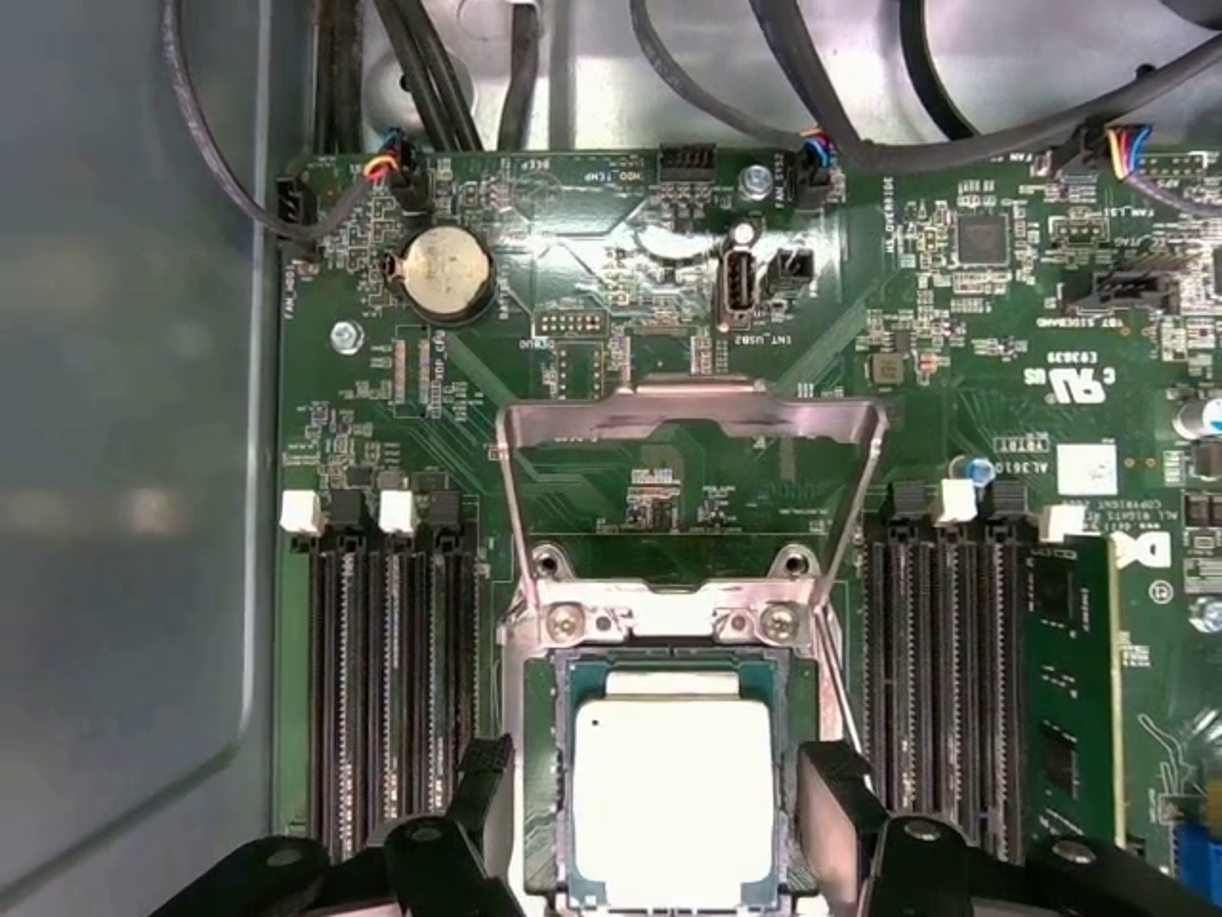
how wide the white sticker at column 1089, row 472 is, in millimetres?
It measures about 13 mm.
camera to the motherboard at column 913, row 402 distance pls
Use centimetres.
The depth is 17.1 cm.
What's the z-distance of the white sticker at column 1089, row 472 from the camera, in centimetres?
That's 16.9 cm.
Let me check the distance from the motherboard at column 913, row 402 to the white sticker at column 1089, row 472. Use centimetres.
Close to 4.3 cm.
